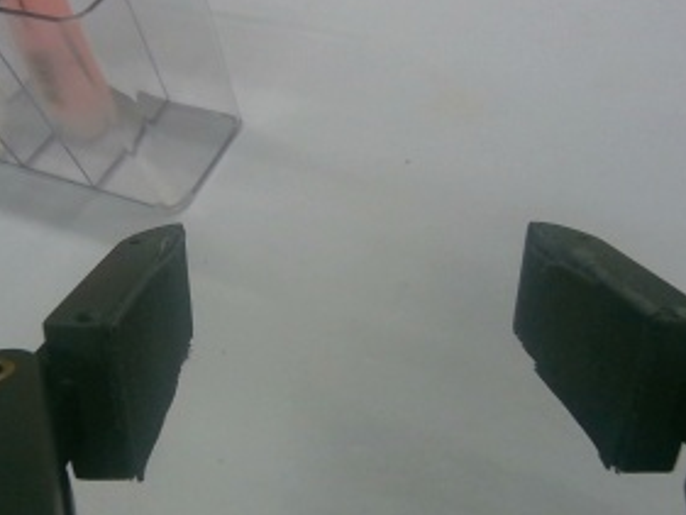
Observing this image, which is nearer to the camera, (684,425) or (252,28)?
(684,425)

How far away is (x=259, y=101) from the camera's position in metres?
0.248

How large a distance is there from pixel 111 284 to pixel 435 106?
19.2cm

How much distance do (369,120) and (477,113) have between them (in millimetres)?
47

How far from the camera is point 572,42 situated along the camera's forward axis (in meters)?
0.257

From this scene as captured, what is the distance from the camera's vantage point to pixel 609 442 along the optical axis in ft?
0.264

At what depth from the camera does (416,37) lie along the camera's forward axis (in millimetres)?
267

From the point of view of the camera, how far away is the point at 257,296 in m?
0.190

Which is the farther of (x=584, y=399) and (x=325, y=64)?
(x=325, y=64)

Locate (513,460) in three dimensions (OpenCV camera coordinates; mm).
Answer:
(49, 59, 155)

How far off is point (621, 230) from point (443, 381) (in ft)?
0.294

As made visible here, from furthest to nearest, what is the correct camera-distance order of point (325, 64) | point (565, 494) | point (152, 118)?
point (325, 64), point (152, 118), point (565, 494)

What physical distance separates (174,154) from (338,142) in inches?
2.71

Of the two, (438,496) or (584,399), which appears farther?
(438,496)

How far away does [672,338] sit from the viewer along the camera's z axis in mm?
72

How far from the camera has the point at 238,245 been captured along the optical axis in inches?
7.98

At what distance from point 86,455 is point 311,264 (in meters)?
0.129

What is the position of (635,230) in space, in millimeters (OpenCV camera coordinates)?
(106, -10, 197)

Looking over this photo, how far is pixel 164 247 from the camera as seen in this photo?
9.1 centimetres

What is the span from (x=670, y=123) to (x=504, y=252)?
9.8 centimetres

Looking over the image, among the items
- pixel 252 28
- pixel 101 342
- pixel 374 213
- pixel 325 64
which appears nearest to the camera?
pixel 101 342

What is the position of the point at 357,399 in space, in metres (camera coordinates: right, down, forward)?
(0.004, 0.045, 0.168)

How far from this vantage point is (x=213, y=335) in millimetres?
182
